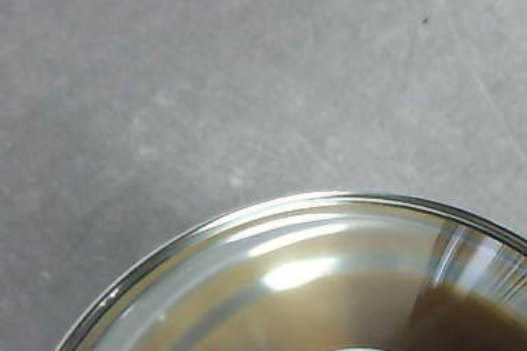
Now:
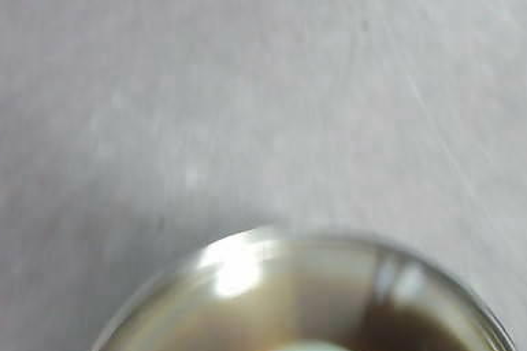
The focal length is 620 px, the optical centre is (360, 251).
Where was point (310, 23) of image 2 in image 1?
[366, 20]
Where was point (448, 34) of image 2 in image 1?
[518, 29]
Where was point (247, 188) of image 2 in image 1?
[296, 191]
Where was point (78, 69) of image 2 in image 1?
[122, 68]
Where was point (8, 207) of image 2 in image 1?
[42, 210]
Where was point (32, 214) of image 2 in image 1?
[66, 217]
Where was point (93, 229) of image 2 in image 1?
[130, 234]
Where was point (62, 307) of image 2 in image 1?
hidden
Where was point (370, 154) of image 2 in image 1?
[432, 155]
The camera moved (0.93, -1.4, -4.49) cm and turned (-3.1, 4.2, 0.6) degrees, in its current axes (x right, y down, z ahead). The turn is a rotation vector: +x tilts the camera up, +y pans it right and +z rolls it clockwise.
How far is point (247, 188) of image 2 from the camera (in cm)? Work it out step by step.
In image 1: (296, 191)
Lens distortion: small
Without the rotation = (296, 191) rotated by (3.1, -4.2, -0.6) degrees = (248, 157)
Disparity in y = 157 − 188 = -31 px
Pixels from centre = 157 − 251 = -94 px
Depth = (focal length × move down − pixels from centre × move ahead) ÷ disparity = (620 × (-1.4) − (-94) × (-4.49)) ÷ (-31) = (-868 − 422.06) ÷ (-31) = -1290.06 ÷ (-31) = 41.6 cm
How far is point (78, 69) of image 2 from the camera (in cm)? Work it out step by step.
In image 1: (122, 68)
Lens distortion: small
Without the rotation = (122, 68) rotated by (3.1, -4.2, -0.6) degrees = (61, 27)
Disparity in y = 27 − 69 = -42 px
Pixels from centre = 27 − 251 = -224 px
Depth = (focal length × move down − pixels from centre × move ahead) ÷ disparity = (620 × (-1.4) − (-224) × (-4.49)) ÷ (-42) = (-868 − 1005.76) ÷ (-42) = -1873.76 ÷ (-42) = 44.6 cm
